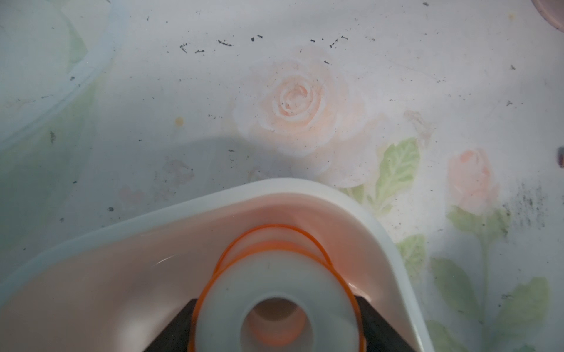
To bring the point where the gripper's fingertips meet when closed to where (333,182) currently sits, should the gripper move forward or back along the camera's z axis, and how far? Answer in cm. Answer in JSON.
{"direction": "forward", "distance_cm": 4.9}

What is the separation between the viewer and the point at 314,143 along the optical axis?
14.6 centimetres

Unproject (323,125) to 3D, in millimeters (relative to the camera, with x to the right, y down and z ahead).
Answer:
(36, -44, 148)

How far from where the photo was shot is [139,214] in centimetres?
13.1

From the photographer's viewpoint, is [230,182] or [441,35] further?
[441,35]

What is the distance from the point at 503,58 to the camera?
16.8 centimetres

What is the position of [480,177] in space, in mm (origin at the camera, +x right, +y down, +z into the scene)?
(161, -9, 155)

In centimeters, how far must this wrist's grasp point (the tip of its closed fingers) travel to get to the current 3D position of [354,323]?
3.7

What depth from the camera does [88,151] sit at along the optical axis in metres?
0.13

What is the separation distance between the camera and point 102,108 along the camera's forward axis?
13.6 centimetres

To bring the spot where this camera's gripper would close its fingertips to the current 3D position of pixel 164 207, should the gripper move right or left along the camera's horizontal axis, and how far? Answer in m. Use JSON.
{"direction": "left", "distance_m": 0.075}

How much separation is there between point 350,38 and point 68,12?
0.21 m

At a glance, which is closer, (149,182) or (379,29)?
(149,182)

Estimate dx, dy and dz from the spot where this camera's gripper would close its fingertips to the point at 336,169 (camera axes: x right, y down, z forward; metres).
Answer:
(0.045, -0.064, 0.050)

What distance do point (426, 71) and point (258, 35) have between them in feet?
0.45

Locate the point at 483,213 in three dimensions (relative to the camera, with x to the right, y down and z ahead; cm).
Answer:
(16.1, 1.7, 15.2)

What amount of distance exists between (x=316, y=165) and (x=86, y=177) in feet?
0.51

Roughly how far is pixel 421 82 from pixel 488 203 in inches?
4.04

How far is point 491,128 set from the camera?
16.0 cm

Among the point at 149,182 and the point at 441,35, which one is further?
the point at 441,35

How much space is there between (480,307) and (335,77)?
193 millimetres

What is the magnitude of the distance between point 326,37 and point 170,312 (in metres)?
0.22

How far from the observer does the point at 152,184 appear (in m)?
0.13

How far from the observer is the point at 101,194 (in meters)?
0.13

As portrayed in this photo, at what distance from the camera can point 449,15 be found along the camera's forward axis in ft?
0.55
